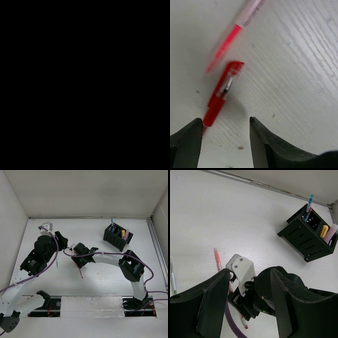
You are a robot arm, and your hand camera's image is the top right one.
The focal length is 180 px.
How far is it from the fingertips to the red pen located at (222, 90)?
2.6 centimetres
